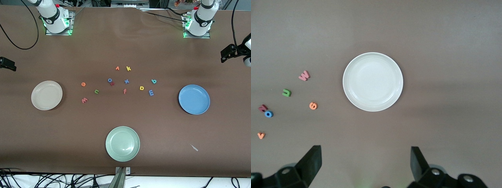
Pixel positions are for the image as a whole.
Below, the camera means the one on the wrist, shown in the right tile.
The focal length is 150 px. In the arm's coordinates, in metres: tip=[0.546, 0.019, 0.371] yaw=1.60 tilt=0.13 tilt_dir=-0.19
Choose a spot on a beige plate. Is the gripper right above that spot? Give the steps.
Beige plate: pixel (373, 82)
Spot straight below the gripper: (376, 86)
Gap right in the image ≈ -0.011 m
Gap up in the image ≈ 0.015 m
Image right, in the arm's axes = (cos(yaw), sin(yaw)) = (cos(1.60), sin(1.60)) = (-0.029, 1.000)
Image up, in the arm's axes = (-sin(yaw), cos(yaw)) = (-1.000, -0.029)
Move = gap right × image right + gap up × image up = -0.011 × (-0.029, 1.000) + 0.015 × (-1.000, -0.029) = (-0.015, -0.011) m
New position = tip + move = (0.546, 0.019) + (-0.015, -0.011) = (0.531, 0.008) m
Distance to move = √((-0.015)² + (-0.011)²) = 0.019 m
Lined up (within 0.02 m)? 0.019 < 0.02, so yes
